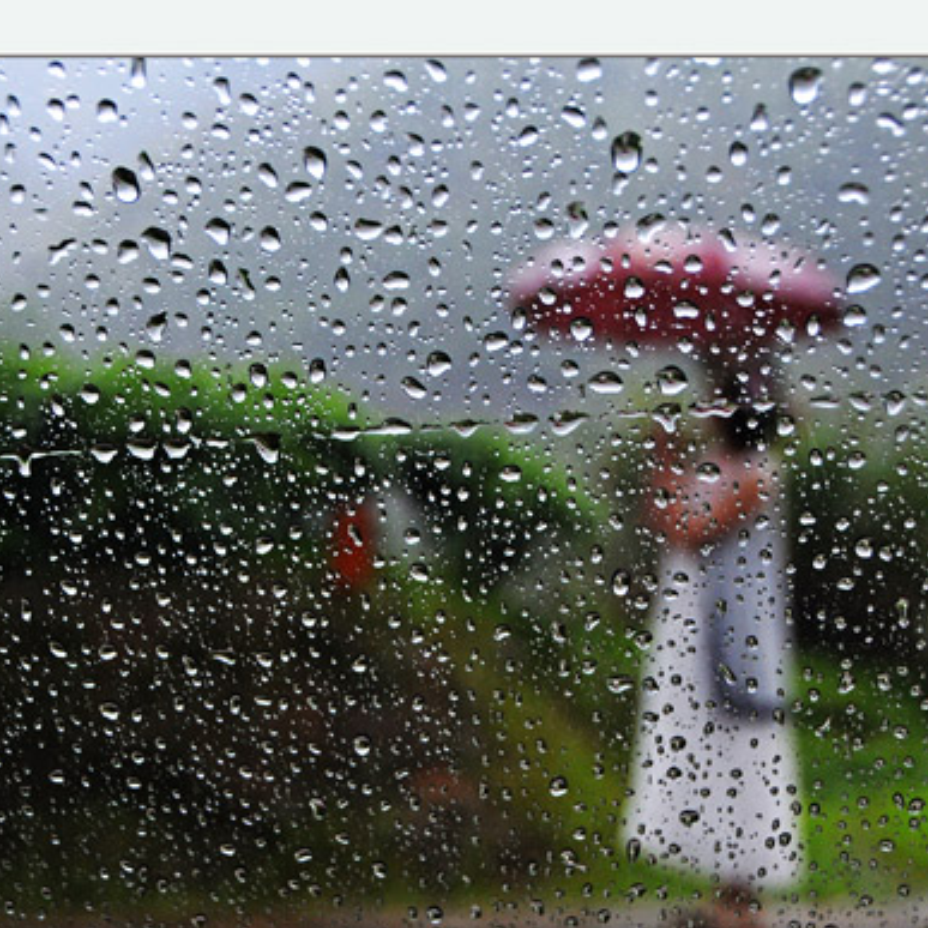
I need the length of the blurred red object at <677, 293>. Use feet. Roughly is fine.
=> 3 feet
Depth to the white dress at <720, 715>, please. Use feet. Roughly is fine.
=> 14 feet
